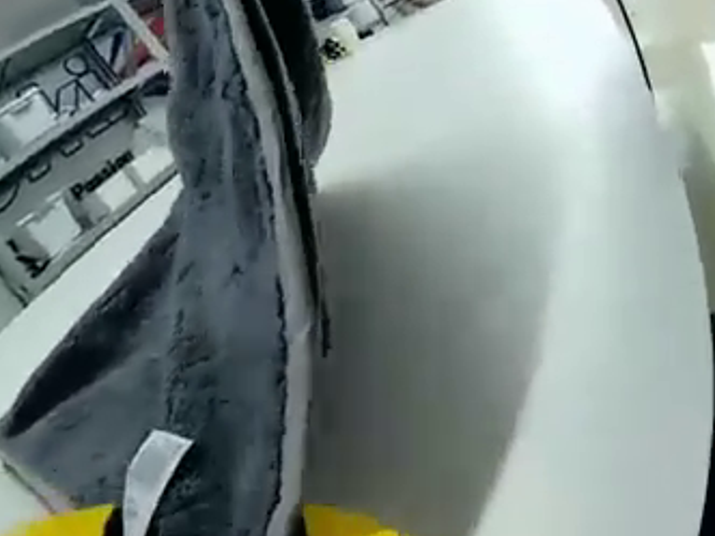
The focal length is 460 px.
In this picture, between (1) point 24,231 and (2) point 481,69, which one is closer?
(2) point 481,69

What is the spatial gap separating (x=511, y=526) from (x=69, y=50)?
11.134 ft

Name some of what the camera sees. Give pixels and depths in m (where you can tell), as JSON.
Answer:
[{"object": "white table", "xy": [513, 276], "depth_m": 0.186}, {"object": "white label", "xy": [153, 481]}, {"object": "grey towel", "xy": [212, 276]}]

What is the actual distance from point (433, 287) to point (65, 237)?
92.88 inches

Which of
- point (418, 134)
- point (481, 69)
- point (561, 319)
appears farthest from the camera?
point (481, 69)

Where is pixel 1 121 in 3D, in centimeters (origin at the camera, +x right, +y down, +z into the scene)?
(-159.0, -74.5, 156.0)

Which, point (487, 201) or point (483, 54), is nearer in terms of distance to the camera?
point (487, 201)

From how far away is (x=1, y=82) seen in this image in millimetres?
1912

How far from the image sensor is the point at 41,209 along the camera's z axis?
1.895 m

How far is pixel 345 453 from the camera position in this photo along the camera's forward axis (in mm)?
151

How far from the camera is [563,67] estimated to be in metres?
0.354

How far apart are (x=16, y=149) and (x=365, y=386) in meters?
2.309

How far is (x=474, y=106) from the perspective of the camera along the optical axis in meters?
0.382

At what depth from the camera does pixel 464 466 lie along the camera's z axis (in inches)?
4.96

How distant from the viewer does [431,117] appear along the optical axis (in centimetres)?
41.4

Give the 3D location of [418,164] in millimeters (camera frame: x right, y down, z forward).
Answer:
(49, -76, 335)

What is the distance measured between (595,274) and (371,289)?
0.111m

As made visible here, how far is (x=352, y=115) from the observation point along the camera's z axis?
0.594m
